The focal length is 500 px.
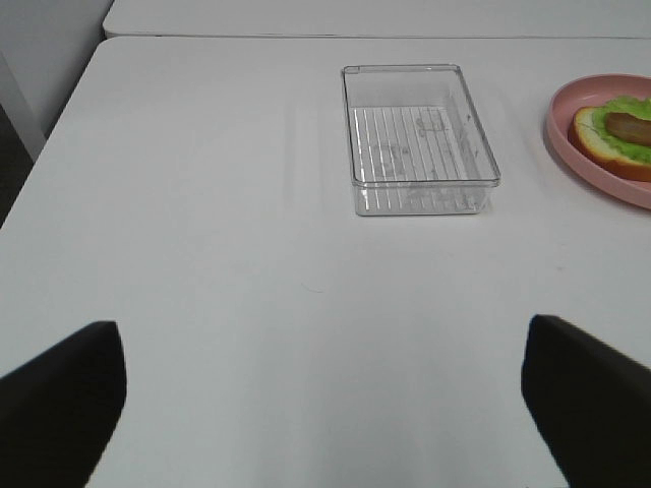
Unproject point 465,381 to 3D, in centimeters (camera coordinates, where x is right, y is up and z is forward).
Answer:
(10.4, -11.7, 37.0)

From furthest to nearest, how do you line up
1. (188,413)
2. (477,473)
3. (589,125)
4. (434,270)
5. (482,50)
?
(482,50), (589,125), (434,270), (188,413), (477,473)

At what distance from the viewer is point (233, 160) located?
0.53 metres

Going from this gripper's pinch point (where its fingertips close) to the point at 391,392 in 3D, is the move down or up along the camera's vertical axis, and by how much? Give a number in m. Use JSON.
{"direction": "down", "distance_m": 0.092}

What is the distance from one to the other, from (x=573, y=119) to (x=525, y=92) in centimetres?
8.7

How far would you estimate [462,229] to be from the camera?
1.543 feet

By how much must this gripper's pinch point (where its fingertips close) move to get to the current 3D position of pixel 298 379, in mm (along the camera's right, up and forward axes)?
(-18, -84, 248)

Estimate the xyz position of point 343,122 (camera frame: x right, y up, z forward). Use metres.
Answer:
(0.022, 0.113, 0.572)

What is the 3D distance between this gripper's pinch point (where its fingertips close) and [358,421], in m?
0.25

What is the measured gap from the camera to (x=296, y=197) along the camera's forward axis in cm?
49.3

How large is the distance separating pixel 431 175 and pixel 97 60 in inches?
17.65

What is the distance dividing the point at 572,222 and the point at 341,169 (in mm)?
228

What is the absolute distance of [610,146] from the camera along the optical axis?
0.51 meters

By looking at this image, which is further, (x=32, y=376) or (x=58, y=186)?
(x=58, y=186)

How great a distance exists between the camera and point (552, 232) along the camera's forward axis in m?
0.47

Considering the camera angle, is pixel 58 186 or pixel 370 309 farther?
pixel 58 186

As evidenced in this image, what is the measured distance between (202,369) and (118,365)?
0.27m

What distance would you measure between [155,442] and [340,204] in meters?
0.26

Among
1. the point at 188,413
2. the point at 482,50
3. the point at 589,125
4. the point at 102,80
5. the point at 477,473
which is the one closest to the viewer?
the point at 477,473

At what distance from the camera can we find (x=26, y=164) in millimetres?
588

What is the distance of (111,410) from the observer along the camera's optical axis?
113mm

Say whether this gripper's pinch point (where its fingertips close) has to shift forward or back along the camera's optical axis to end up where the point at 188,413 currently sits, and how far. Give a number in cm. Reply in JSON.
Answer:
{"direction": "forward", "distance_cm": 23.0}

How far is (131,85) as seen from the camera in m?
0.61

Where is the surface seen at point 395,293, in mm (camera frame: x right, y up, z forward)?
(60, -60, 420)

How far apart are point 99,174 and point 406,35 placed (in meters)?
0.45

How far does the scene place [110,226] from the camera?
46.3 cm

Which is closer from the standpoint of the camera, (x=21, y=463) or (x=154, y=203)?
(x=21, y=463)
